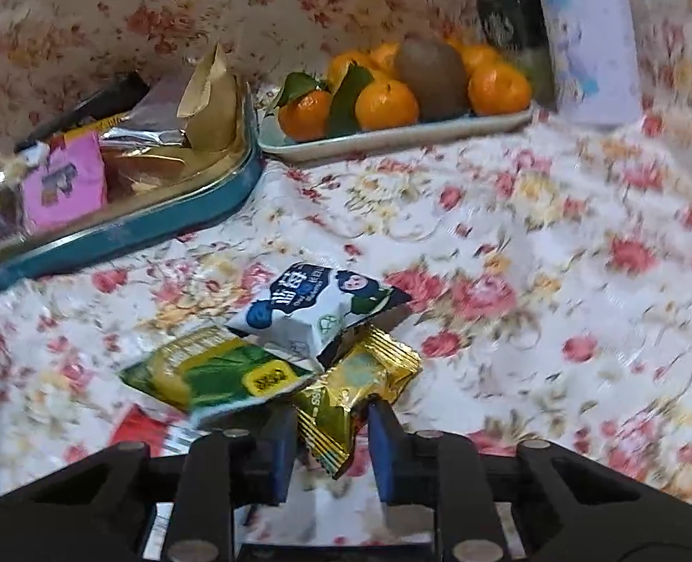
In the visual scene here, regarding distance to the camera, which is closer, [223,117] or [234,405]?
[234,405]

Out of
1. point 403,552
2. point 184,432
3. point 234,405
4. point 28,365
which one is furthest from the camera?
point 28,365

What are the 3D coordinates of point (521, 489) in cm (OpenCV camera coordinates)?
(3.2, 3.8, 7.8)

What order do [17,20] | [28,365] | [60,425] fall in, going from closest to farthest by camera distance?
[60,425] < [28,365] < [17,20]

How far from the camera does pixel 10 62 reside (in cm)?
32.4

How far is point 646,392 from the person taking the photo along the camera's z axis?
0.477 feet

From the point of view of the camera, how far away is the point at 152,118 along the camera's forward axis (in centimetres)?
31.2

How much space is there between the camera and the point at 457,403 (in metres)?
0.163

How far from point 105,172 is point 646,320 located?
313mm

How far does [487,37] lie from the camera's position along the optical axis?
32.5 centimetres

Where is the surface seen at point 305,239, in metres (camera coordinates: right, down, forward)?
(-0.020, -0.020, 0.236)

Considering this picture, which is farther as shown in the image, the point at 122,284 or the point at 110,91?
the point at 110,91

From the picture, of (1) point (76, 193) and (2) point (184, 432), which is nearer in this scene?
(2) point (184, 432)

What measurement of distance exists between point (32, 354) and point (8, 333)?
0.039 m

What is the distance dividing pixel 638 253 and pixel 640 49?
195 mm

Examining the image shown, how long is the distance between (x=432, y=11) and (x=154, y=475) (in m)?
0.390

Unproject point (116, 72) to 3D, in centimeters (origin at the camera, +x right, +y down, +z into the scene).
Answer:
(-20.5, -18.9, 37.4)

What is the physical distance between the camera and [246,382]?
0.146 meters

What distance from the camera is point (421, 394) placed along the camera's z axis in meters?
0.167

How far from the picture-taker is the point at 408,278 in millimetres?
214

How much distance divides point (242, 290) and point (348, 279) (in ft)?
0.222

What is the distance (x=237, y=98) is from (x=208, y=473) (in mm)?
305

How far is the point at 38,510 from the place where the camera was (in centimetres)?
5.6
